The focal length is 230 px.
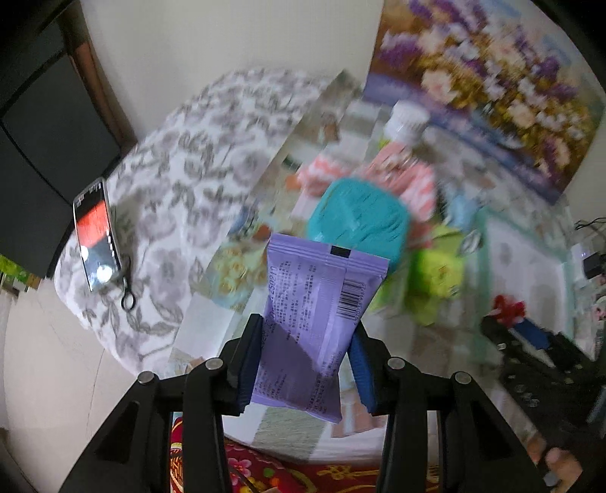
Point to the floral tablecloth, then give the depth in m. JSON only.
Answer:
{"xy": [182, 182], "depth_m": 0.307}

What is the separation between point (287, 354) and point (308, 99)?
0.473 m

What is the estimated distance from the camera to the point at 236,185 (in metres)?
0.303

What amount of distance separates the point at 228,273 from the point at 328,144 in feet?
0.824

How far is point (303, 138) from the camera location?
0.330 m

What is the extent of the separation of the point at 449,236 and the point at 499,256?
12.6 centimetres

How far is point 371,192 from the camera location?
19.5cm

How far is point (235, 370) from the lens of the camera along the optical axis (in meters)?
0.073

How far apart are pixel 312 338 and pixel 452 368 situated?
0.225 meters

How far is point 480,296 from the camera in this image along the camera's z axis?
0.245 m

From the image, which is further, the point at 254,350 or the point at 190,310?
the point at 190,310

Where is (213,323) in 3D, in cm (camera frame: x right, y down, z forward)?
(-9.4, 6.7, 22.8)

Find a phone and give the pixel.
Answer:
[97,237]

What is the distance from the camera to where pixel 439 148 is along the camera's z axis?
351mm

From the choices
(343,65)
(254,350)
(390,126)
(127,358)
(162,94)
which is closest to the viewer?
(254,350)

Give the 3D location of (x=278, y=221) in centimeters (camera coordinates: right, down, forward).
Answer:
(-2.8, -4.7, 28.0)

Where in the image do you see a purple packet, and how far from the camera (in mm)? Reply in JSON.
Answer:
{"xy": [314, 303], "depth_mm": 105}

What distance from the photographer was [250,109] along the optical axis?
37.9 cm

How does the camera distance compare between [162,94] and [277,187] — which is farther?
[162,94]

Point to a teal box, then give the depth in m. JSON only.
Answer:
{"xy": [358, 216], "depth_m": 0.183}

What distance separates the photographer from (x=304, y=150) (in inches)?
12.80
